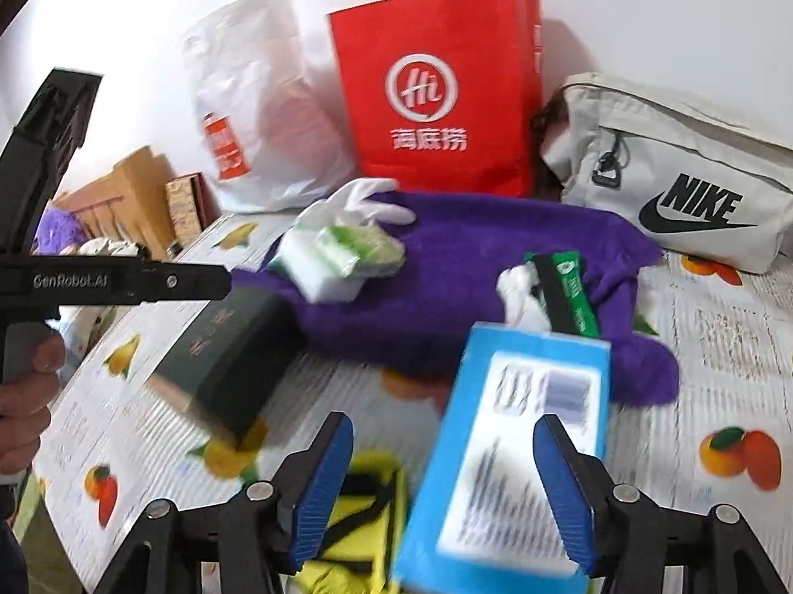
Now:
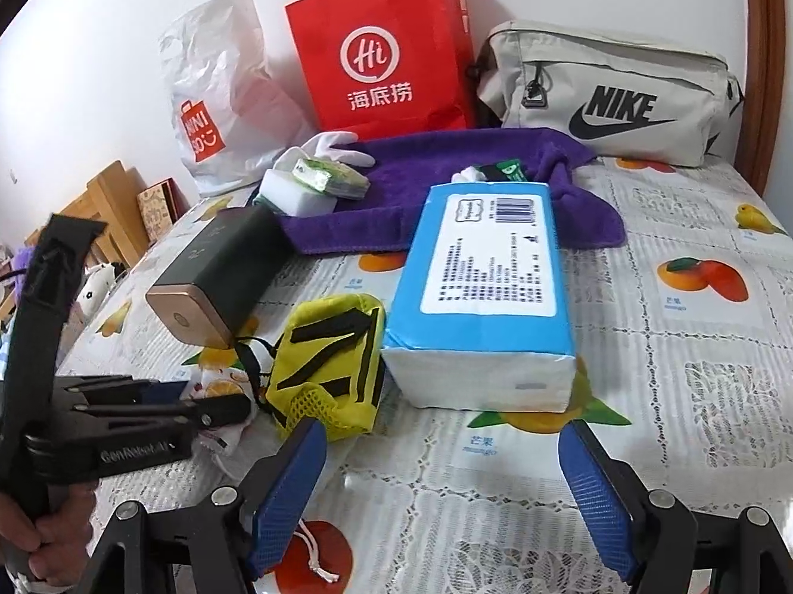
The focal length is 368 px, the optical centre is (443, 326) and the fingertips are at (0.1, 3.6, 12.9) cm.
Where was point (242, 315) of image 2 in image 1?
[249, 416]
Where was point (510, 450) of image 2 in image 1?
out of view
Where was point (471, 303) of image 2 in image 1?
[492, 551]
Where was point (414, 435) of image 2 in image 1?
out of view
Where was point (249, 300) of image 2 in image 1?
[258, 396]
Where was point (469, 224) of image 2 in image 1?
[511, 415]
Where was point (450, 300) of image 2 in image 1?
[469, 544]
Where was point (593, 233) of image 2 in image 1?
[645, 391]
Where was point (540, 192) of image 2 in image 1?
[599, 363]
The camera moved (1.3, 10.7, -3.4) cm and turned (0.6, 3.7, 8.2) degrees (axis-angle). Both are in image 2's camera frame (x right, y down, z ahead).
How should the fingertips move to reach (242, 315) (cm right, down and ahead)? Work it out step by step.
In image 1: (249, 416)
Lens distortion: too large to triangulate
Depth by eye ≈ 27.5 cm
Right of the camera ≈ -16.8 cm
Down from the camera ≈ -0.9 cm
From the fingertips = (right, down, depth) - fingertips = (-16.8, -0.9, 27.5) - (0.1, 3.6, 12.9) = (-16.9, -4.5, 14.6) cm
Between the fingers? no
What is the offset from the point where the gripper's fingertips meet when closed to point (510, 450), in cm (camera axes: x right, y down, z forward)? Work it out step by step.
In image 1: out of view, so can't triangulate
Depth by eye ≈ 17.9 cm
Right of the camera ≈ 3.4 cm
Down from the camera ≈ 6.4 cm
From the fingertips = (right, down, depth) - fingertips = (3.4, 6.4, 17.9) - (0.1, 3.6, 12.9) = (3.3, 2.8, 5.0) cm
Between the fingers? no
